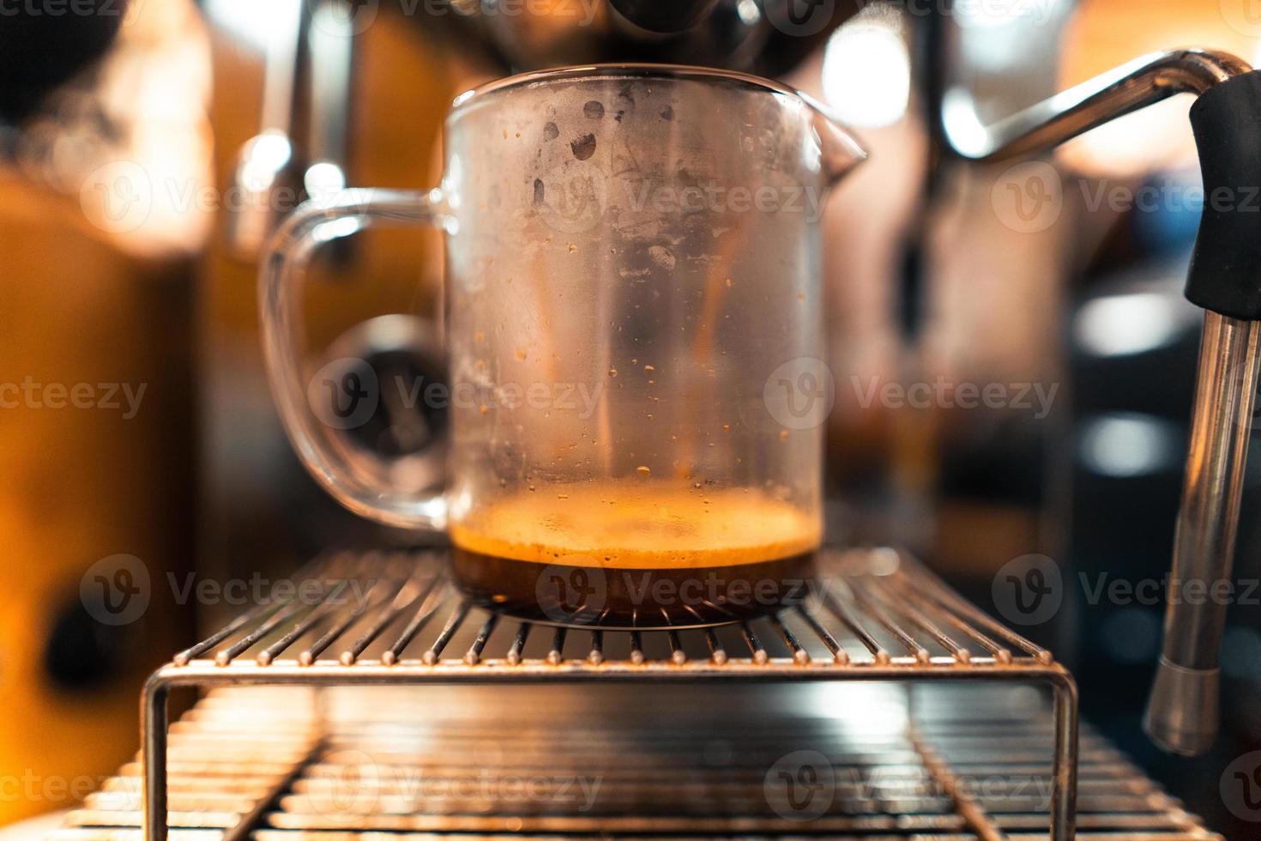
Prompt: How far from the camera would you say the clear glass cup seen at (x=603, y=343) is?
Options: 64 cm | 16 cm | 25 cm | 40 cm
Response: 16 cm

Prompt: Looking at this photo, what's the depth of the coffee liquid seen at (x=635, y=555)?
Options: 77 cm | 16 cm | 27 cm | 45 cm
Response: 16 cm

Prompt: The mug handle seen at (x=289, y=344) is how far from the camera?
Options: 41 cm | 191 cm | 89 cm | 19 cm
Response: 19 cm

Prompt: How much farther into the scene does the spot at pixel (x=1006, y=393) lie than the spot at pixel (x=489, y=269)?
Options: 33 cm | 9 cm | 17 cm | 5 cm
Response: 9 cm

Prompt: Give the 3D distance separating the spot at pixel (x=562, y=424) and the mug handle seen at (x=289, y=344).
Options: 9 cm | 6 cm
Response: 6 cm

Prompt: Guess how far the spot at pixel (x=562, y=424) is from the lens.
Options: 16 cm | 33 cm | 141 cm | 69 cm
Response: 16 cm

